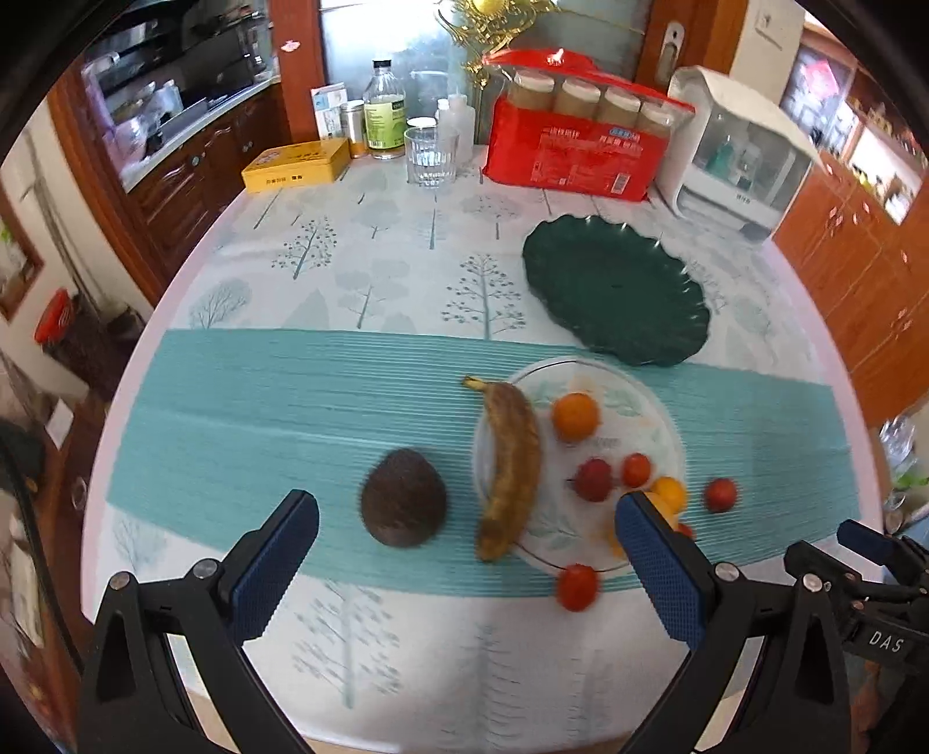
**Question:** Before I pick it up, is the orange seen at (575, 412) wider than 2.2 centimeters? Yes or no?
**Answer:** Yes

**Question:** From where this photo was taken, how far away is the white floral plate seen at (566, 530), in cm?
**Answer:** 25.9

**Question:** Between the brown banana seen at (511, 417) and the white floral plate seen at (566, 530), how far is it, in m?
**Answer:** 0.101

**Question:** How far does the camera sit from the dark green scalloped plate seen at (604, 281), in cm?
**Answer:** 38.6

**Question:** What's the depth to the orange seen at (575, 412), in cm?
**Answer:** 27.4

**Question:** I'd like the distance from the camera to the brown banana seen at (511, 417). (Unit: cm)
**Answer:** 27.0

